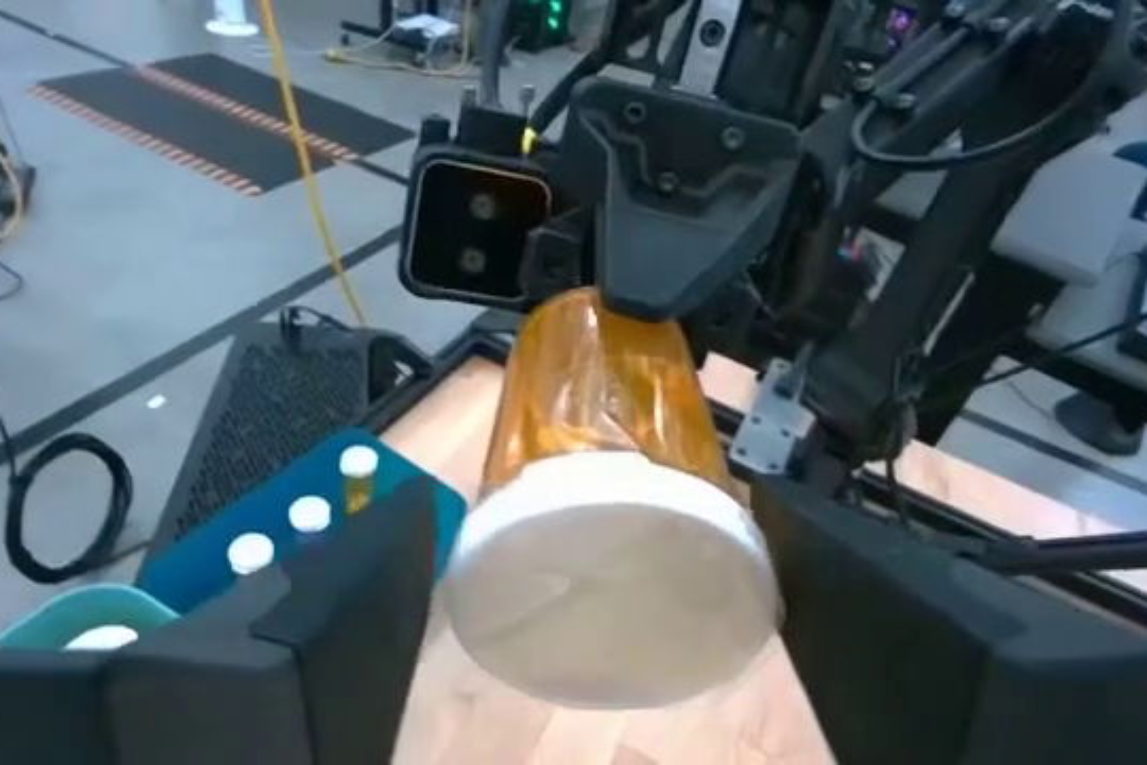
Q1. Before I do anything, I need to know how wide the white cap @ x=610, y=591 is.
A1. To fit around the white cap @ x=610, y=591, the fingers should spread 4.6 cm.

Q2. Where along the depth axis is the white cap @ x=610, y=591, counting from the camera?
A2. The distance between the camera and the white cap @ x=610, y=591 comes out to 9.5 cm.

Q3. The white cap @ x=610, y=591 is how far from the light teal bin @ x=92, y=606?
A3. A string stretched from the light teal bin @ x=92, y=606 to the white cap @ x=610, y=591 would measure 40.6 cm.

